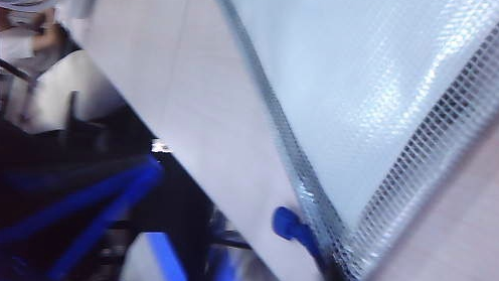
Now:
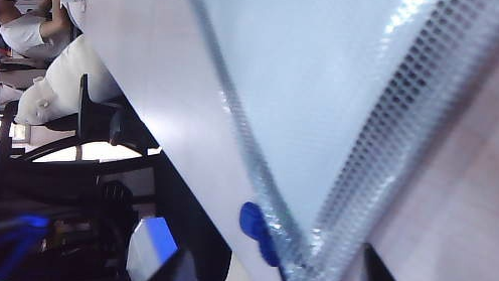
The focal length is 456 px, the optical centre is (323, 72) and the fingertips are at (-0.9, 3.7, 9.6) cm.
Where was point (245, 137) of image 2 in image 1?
[290, 147]
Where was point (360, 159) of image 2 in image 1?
[407, 162]
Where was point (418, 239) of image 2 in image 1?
[451, 229]
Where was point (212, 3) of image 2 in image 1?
[256, 31]
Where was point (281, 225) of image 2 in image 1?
[323, 220]
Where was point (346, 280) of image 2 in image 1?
[383, 267]
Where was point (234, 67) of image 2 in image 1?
[278, 87]
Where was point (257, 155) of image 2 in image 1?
[302, 162]
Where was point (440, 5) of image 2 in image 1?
[483, 46]
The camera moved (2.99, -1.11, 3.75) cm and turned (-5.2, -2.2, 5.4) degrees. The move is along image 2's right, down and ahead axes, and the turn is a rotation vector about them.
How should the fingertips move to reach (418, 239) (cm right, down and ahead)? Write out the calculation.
Same point in image 1: (451, 229)
Lens distortion: small
Without the rotation = (451, 229) rotated by (5.2, 2.2, -5.4) degrees = (479, 172)
Shift in y = 172 - 239 = -67 px
Pixels from centre = 172 - 72 = 100 px
Depth = (focal length * move down - pixels from centre * move ahead) / shift = (456 * (-1.11) - 100 * 3.75) / (-67) = (-506.16 - 375) / (-67) = -881.16 / (-67) = 13.2 cm
Right of the camera = (x - centre x) * depth / focal length = (418 - 323) * 13.2 / 456 = 2.8 cm
Down from the camera = (y - centre y) * depth / focal length = (239 - 72) * 13.2 / 456 = 4.8 cm
Offset = (right, down, depth) - fingertips = (2.8, 4.8, 13.2) - (-0.9, 3.7, 9.6) = (3.7, 1.1, 3.6) cm
Between the fingers? no
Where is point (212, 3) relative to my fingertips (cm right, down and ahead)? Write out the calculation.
Same point in image 1: (256, 31)
Lens distortion: small
Without the rotation = (256, 31) rotated by (5.2, 2.2, -5.4) degrees = (268, -5)
Shift in x = 268 - 212 = 56 px
Pixels from centre = 268 - 323 = -55 px
Depth = (focal length * move right - pixels from centre * move ahead) / shift = (456 * 2.99 - (-55) * 3.75) / 56 = (1363.44 - (-206.25)) / 56 = 1569.69 / 56 = 28.0 cm
Right of the camera = (x - centre x) * depth / focal length = (212 - 323) * 28.0 / 456 = -6.8 cm
Down from the camera = (y - centre y) * depth / focal length = (3 - 72) * 28.0 / 456 = -4.2 cm
Offset = (right, down, depth) - fingertips = (-6.8, -4.2, 28.0) - (-0.9, 3.7, 9.6) = (-5.9, -7.9, 18.4) cm
Between the fingers? no
